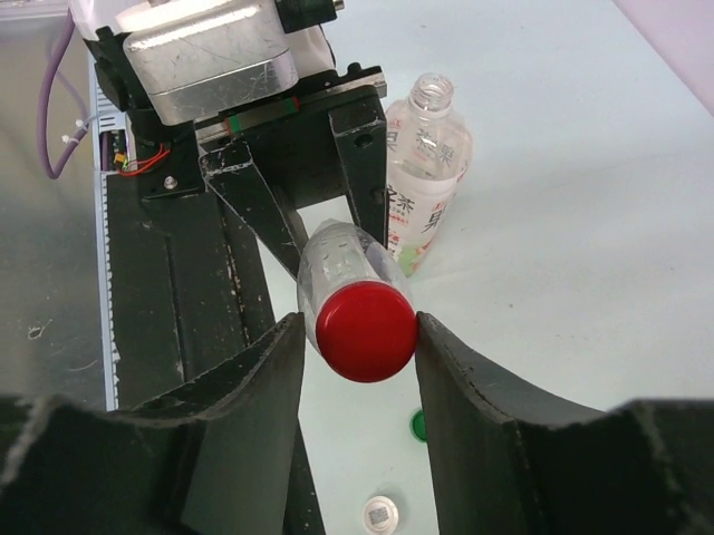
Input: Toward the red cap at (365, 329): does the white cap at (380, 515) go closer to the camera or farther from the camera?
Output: closer
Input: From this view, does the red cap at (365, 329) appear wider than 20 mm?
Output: yes
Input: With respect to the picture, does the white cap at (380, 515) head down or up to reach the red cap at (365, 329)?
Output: up
